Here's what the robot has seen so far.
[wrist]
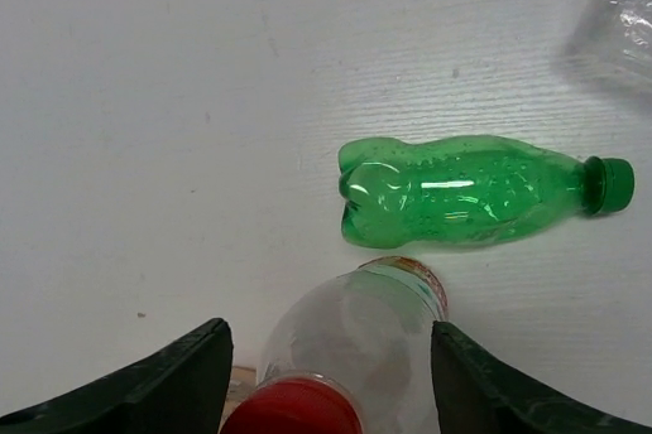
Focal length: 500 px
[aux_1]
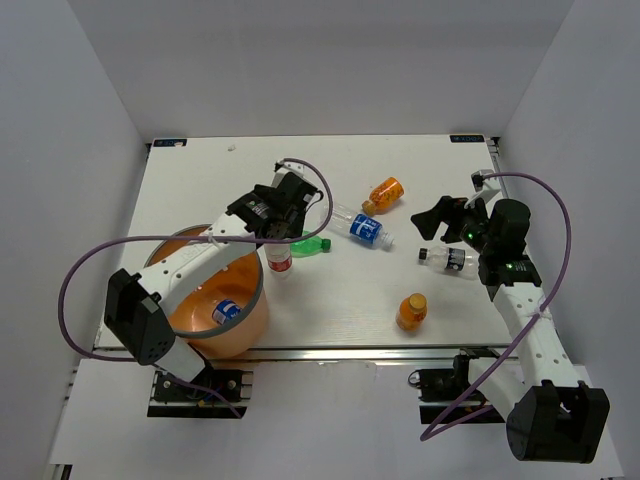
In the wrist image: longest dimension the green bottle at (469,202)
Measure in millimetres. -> 158
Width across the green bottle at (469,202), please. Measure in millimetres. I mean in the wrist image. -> 60
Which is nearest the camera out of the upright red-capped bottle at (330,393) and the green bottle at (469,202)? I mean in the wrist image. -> upright red-capped bottle
